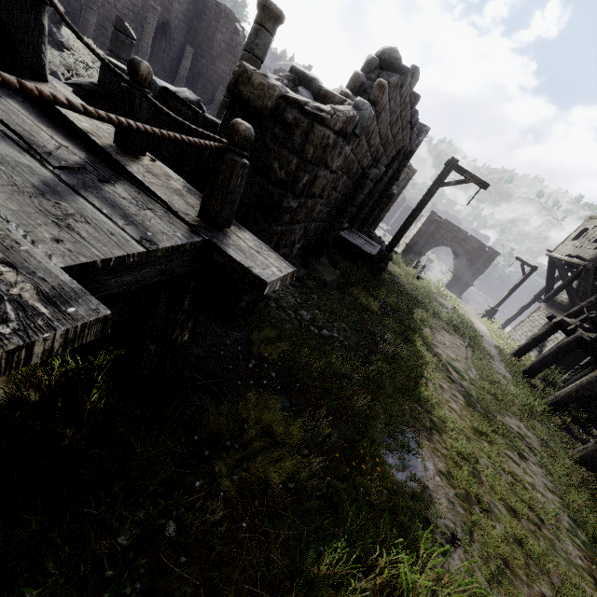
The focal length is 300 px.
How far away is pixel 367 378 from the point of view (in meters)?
5.43

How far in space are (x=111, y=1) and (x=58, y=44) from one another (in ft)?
44.5

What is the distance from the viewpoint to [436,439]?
15.4ft

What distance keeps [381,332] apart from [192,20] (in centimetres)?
2832

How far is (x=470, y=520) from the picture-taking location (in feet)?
12.1

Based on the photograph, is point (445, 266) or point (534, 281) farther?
point (445, 266)

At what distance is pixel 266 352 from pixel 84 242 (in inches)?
121

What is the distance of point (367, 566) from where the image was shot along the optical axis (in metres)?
2.67

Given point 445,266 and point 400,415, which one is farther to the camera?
point 445,266

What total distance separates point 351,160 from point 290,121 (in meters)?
3.38

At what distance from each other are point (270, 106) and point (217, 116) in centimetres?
427

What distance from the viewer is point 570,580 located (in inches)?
148

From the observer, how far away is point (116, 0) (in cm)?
1798

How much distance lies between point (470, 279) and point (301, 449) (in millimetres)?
31469

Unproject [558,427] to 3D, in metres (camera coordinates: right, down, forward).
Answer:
(7.34, 3.65, 8.43)

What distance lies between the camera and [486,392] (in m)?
7.70

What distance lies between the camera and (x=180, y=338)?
2.84 metres

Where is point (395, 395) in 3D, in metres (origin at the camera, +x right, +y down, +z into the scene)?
(1.66, 1.67, 5.12)

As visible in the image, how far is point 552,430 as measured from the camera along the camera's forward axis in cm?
775

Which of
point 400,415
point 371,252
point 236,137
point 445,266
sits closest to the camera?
point 236,137

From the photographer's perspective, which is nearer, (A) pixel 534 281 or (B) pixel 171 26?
(B) pixel 171 26

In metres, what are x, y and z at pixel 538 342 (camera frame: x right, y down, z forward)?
(10.61, 1.96, 13.18)

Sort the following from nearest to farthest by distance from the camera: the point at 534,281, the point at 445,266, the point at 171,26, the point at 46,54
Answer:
the point at 46,54
the point at 171,26
the point at 534,281
the point at 445,266
